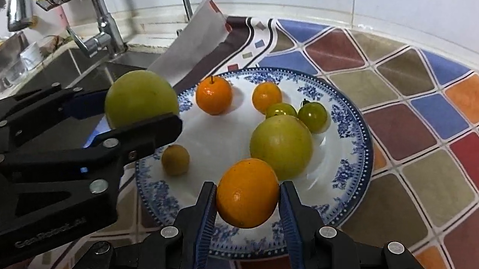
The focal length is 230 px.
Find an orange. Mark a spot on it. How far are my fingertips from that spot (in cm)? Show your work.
Where the fingertips would meet: pixel (249, 189), depth ~ 12.9 cm
Orange: pixel (247, 190), depth ~ 10.7 cm
Ahead = object depth - fingertip depth = 10.7 - 12.9 = -2.2 cm
Right of the fingertips ~ -0.1 cm
Down from the fingertips ~ -0.6 cm
Total distance = sqrt(ahead**2 + right**2 + down**2) = sqrt((-2.2)**2 + (-0.1)**2 + (-0.6)**2) = 2.3 cm
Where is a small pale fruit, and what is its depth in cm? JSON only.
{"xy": [175, 157], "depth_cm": 18.9}
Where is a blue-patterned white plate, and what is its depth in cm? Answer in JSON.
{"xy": [334, 183], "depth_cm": 17.1}
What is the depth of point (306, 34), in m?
0.32
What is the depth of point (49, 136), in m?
0.32
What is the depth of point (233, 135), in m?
0.23
